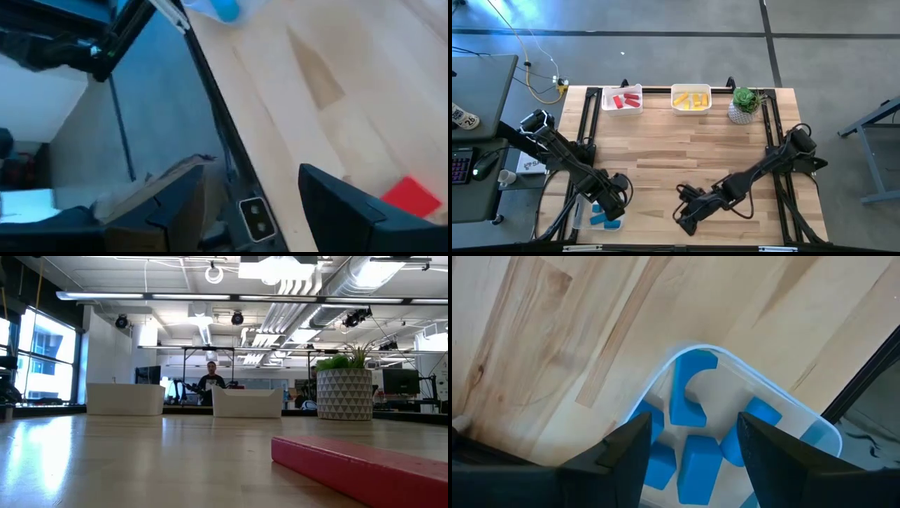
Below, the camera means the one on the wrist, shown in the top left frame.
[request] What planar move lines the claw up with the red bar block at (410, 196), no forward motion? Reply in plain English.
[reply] I'd say 13.3 cm right and 6.3 cm down.
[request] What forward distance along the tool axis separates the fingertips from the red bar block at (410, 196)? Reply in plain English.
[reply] Estimated 7.2 cm.
